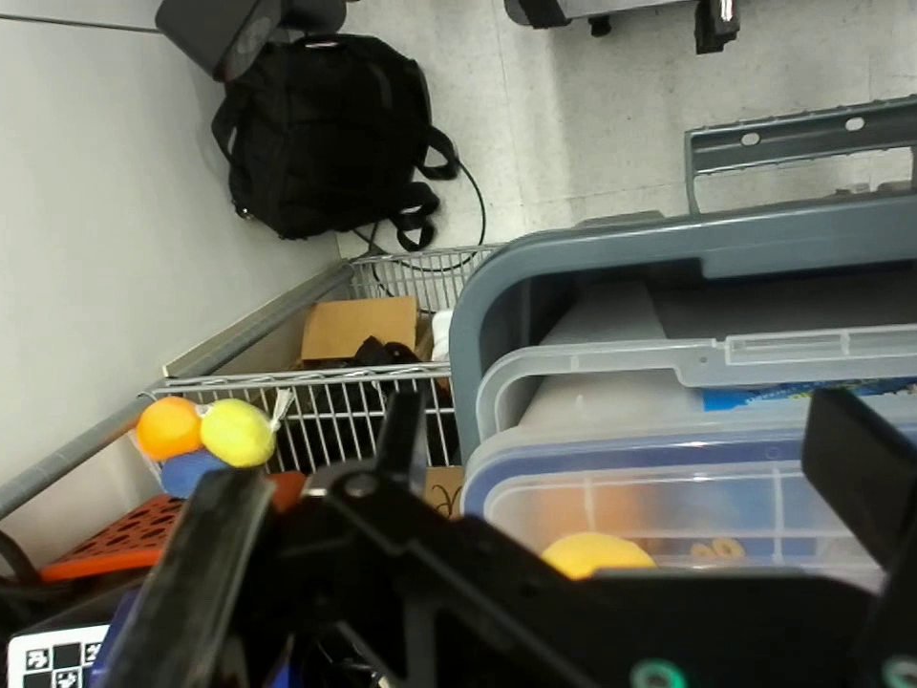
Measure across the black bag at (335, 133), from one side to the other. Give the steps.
Physical size ≈ 34.7 cm
Opposite edges: (326, 231), (345, 35)
Size in pixels = sqrt((345 - 326)^2 + (231 - 35)^2) = 197 px
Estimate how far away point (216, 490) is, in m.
0.108
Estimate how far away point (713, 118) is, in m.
1.239
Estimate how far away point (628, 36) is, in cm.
123.3
